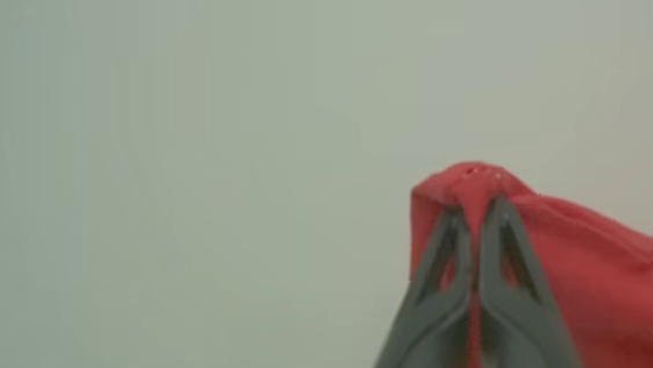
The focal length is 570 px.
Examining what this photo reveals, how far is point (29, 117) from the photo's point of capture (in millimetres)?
404

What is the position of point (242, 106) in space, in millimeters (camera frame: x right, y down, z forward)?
(-54, -52, 406)

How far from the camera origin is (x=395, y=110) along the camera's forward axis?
41.1cm

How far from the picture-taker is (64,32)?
16.33 inches

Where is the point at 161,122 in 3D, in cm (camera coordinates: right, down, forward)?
(-10.4, -3.9, 40.0)

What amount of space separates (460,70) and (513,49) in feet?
0.151

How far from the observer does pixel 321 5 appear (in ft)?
1.357

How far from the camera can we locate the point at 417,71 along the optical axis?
1.349 feet

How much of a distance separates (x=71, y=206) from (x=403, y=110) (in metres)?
0.217

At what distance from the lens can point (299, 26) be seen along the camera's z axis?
41.3 cm

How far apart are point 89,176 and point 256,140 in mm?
101

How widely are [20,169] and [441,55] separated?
280mm

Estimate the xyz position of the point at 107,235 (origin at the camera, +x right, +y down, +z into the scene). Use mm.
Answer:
(-125, 31, 368)

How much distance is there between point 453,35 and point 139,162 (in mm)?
230

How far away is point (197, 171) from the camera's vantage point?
392 millimetres

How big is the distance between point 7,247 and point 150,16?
16.8cm

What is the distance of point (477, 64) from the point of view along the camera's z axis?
16.19 inches

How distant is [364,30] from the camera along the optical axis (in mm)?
413
